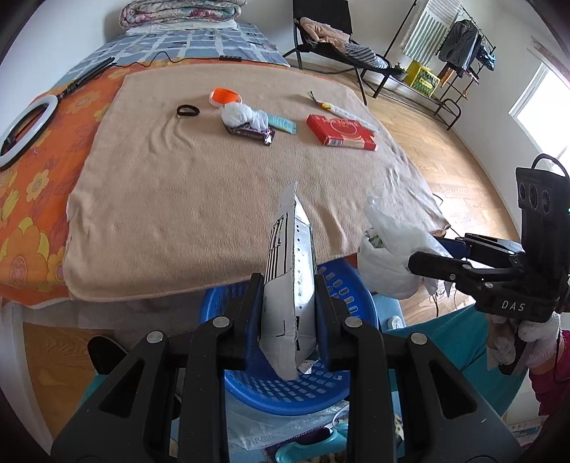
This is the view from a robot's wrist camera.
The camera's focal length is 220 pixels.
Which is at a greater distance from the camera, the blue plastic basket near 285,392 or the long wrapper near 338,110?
It would be the long wrapper.
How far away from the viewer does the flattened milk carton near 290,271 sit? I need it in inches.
I'd say 3.8in.
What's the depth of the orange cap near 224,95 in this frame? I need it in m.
0.320m from the camera.
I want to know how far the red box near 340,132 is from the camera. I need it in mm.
That's 374mm.
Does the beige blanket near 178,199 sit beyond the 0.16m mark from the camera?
Yes.
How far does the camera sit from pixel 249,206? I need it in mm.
Roughly 259mm from the viewpoint.
